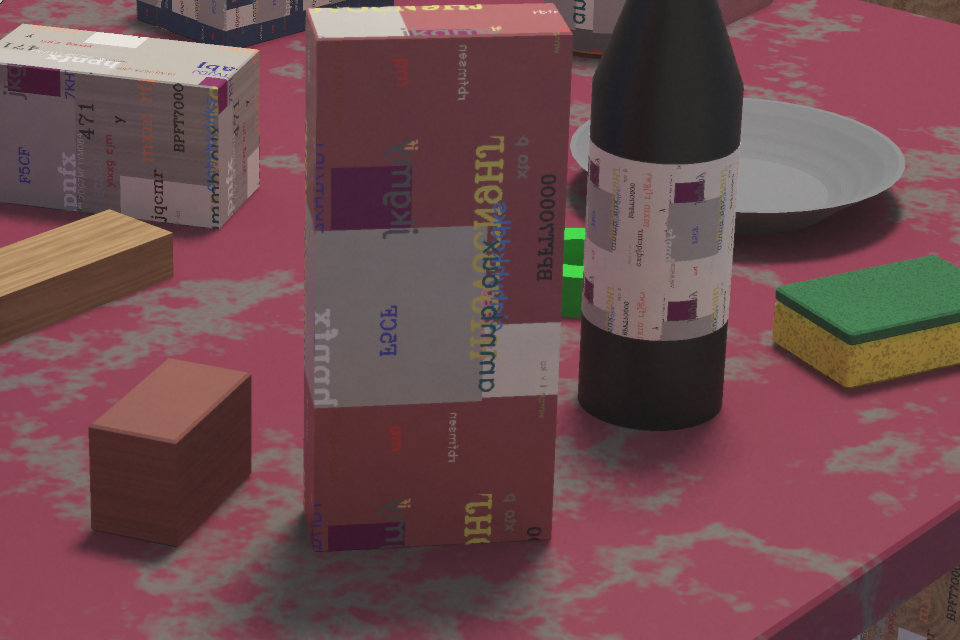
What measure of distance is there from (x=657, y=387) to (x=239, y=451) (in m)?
0.174

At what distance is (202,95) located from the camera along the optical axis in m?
1.332

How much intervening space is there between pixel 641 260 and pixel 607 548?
0.128 metres

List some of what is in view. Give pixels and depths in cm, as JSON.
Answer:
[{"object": "block", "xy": [170, 452], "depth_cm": 105.2}, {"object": "sponge", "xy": [873, 321], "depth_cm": 121.3}]

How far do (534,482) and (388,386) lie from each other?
0.227 feet

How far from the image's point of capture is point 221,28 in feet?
5.235

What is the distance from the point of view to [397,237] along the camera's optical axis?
1023 mm

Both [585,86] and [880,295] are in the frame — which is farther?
[585,86]

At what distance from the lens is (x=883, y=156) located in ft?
4.647

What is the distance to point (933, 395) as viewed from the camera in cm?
121.1

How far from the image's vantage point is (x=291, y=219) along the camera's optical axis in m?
1.373

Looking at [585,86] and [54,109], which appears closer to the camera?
[54,109]

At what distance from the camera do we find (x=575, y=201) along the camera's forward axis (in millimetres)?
1405

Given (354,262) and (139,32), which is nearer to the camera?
(354,262)

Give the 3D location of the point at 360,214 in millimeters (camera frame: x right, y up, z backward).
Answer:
(-42, 37, -1017)

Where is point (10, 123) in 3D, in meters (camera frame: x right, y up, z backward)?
(-0.221, 0.093, -1.363)

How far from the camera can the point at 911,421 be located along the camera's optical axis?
118.7cm

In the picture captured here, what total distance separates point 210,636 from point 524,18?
24.3cm
